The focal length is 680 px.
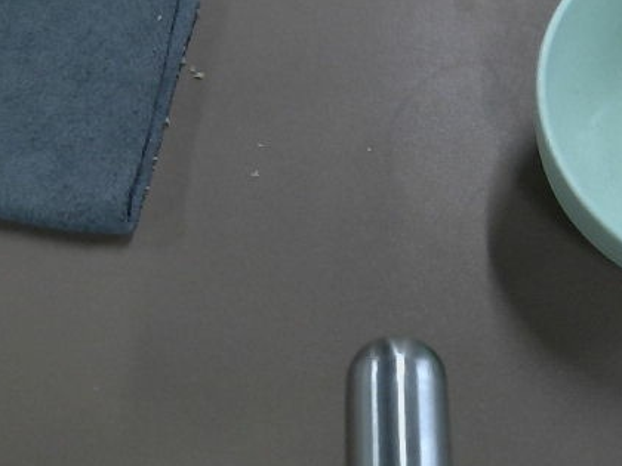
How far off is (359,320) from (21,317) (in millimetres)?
135

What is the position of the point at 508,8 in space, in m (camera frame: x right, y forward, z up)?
(0.088, 0.305, 0.101)

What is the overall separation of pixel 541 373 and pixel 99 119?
0.206 m

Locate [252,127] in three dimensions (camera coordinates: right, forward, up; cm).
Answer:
(-2.5, 29.6, 4.5)

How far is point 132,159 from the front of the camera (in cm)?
28.5

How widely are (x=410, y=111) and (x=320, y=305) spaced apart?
93 millimetres

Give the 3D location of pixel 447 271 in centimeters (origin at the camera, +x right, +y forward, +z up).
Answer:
(5.4, 26.7, -1.5)

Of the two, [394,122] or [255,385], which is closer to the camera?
[255,385]

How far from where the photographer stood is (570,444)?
0.242m

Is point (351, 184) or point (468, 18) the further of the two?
point (468, 18)

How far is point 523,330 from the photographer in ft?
0.843

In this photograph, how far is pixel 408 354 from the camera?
0.133 m

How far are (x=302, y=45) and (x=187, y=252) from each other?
0.106 meters

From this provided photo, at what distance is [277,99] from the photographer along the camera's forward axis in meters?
0.299

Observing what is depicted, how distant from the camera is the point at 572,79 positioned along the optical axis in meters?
0.253

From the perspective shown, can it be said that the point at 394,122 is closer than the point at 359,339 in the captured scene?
No

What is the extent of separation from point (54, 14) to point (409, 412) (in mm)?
266

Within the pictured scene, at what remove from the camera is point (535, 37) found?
0.980 ft

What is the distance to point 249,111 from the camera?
29.9 cm

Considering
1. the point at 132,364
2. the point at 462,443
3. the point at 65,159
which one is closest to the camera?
the point at 462,443

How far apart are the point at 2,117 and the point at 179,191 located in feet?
0.273

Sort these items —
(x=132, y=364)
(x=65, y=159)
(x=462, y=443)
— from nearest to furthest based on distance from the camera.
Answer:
1. (x=462, y=443)
2. (x=132, y=364)
3. (x=65, y=159)

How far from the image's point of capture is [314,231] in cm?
27.8
